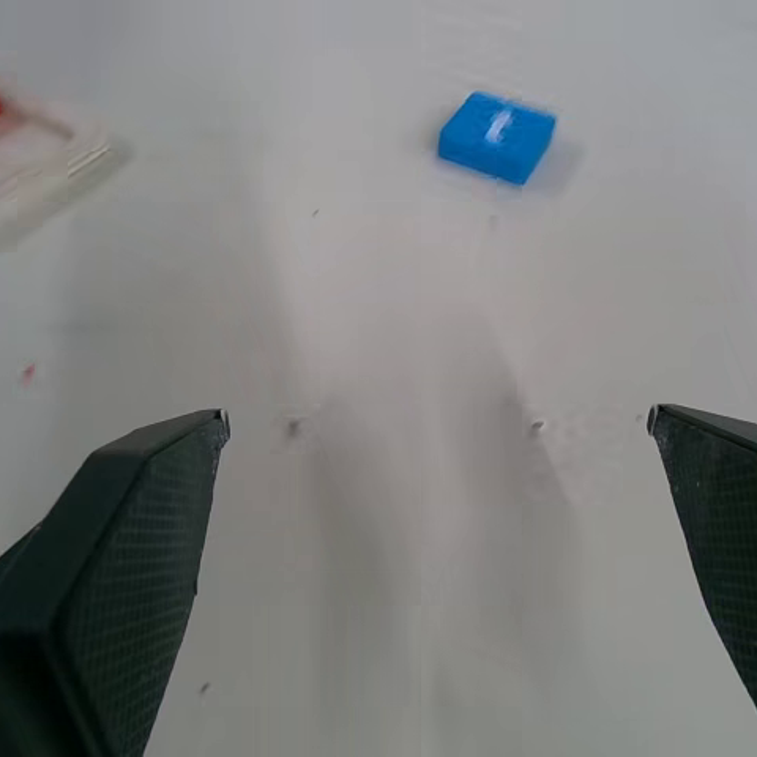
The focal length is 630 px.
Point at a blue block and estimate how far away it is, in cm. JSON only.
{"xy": [500, 137], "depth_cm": 20.6}
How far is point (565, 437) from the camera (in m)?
0.15
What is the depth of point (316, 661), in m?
0.12
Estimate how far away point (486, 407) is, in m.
0.16
